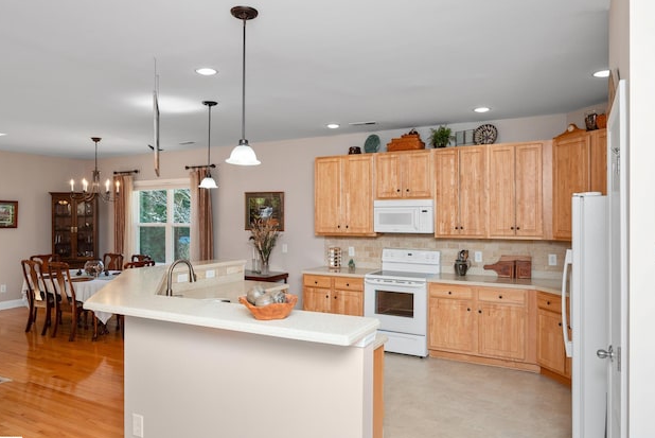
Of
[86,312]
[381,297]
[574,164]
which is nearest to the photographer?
[574,164]

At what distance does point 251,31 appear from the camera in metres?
2.79

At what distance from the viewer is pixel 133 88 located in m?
3.98

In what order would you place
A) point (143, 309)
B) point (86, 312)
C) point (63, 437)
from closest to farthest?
1. point (143, 309)
2. point (63, 437)
3. point (86, 312)

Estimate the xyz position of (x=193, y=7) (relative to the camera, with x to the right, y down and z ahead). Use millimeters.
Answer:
(-705, -1109, 2484)

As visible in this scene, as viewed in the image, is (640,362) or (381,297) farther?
(381,297)

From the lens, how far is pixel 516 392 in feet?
13.3

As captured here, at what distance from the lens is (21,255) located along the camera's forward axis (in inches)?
311

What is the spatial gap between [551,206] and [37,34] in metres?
4.42

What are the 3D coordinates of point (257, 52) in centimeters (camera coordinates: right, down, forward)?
(-47, -110, 313)

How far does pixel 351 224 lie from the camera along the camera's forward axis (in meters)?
5.70

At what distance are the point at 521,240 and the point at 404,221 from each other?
1.27 m

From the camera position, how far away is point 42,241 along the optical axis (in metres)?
8.17

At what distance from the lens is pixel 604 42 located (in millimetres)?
2944

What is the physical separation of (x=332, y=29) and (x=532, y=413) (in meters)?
3.17

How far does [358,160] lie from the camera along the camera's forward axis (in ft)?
18.5

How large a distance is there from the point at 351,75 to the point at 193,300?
210 centimetres

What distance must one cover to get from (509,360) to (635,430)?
3.28m

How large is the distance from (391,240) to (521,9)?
362cm

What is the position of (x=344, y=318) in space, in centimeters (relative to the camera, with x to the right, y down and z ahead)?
(8, 46, 216)

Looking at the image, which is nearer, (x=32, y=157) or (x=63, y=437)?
(x=63, y=437)

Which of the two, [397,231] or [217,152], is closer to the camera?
[397,231]

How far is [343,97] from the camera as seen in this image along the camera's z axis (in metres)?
4.27
